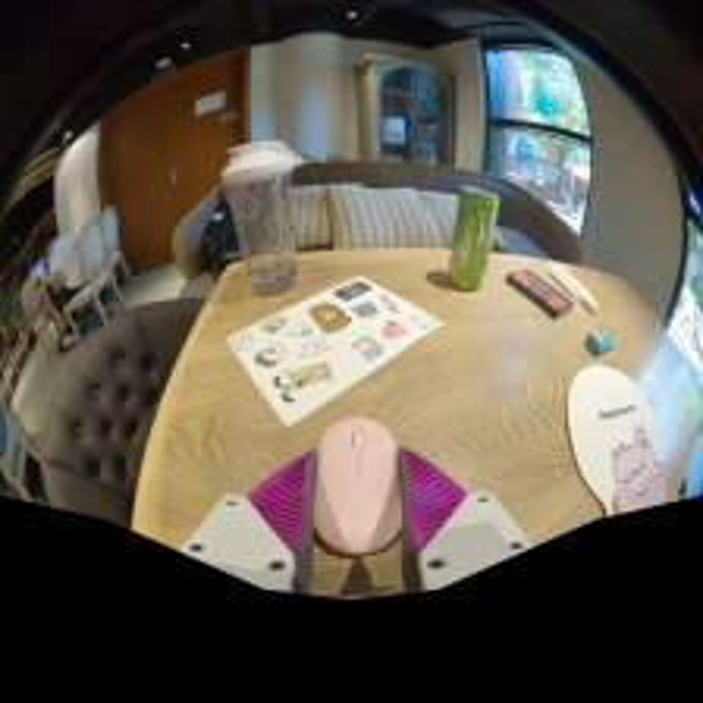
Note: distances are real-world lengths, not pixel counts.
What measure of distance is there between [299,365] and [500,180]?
1.554 metres

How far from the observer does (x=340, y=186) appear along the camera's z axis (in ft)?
3.564

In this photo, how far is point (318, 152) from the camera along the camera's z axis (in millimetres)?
2060

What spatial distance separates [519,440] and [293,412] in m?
0.203

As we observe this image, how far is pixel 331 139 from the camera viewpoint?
2007 mm

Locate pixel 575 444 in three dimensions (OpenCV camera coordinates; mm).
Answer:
(213, 89, 181)

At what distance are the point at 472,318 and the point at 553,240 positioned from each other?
3.865 feet

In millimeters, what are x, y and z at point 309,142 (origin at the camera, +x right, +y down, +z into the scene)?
(-397, -1924, 1971)

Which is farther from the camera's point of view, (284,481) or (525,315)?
(525,315)

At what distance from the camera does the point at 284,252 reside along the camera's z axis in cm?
34.0

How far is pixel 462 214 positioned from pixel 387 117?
222.9 centimetres

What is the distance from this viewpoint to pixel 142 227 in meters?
2.065

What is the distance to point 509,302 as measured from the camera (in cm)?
35.6

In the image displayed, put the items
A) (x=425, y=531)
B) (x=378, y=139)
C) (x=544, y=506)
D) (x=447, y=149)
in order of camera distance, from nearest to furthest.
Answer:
(x=425, y=531) < (x=544, y=506) < (x=378, y=139) < (x=447, y=149)

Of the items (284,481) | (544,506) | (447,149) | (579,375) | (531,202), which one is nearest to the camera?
(284,481)

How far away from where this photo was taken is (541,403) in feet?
0.741

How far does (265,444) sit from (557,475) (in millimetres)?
256

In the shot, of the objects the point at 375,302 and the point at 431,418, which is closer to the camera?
the point at 431,418

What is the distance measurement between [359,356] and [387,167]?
127.6cm

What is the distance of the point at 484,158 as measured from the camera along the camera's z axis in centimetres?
164.1

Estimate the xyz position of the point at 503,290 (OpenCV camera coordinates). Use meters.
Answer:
(0.241, -0.096, 0.382)

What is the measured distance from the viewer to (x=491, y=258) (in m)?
0.469

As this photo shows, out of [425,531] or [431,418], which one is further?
[431,418]
